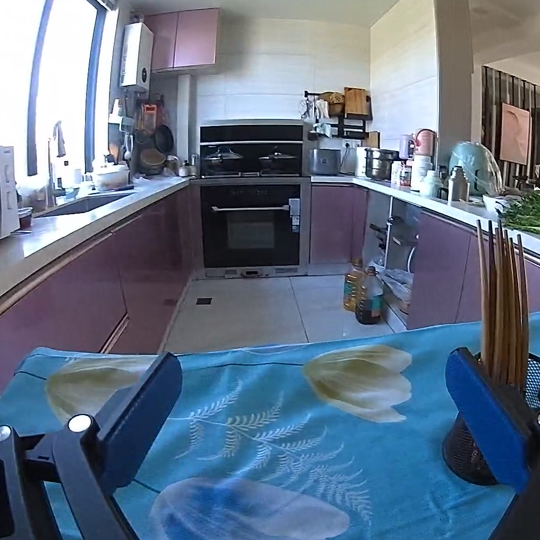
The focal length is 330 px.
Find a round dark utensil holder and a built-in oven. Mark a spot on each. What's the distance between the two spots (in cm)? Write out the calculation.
Round dark utensil holder: pixel (462, 455), depth ~ 22.8 cm
Built-in oven: pixel (255, 227), depth ~ 244.6 cm
Difference in the image plane ~ 70.5 cm
Depth difference = 244.6 - 22.8 = 221.8 cm
Distance = sqrt(difference in the image plane**2 + depth difference**2) = sqrt(70.5**2 + 221.8**2) = 232.7 cm
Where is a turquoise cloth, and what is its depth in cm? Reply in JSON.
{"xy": [296, 479], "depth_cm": 23.1}
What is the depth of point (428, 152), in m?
1.807
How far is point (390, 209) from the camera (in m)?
1.867
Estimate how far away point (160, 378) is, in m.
0.091
